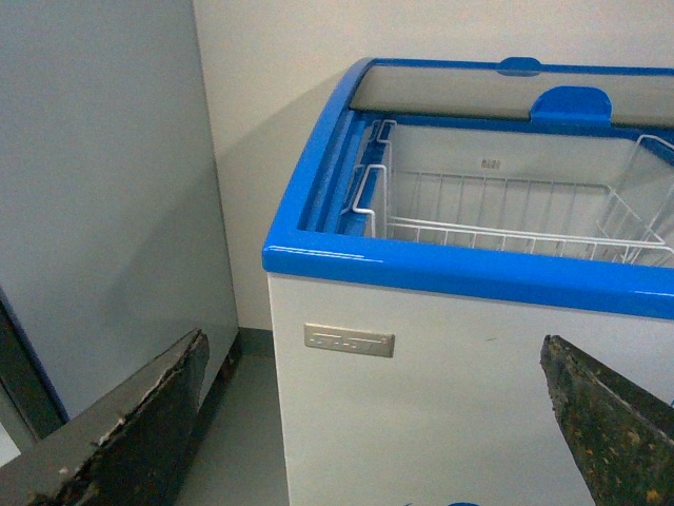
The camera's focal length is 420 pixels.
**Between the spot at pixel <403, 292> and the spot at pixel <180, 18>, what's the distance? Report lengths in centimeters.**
68.6 centimeters

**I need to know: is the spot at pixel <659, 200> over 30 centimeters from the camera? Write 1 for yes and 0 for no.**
1

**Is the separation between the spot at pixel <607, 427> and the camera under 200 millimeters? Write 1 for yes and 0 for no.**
1

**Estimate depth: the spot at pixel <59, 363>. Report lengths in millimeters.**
542 millimeters

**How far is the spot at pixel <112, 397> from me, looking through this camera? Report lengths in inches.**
2.9 inches

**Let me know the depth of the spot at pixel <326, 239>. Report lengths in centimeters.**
31.0 centimeters

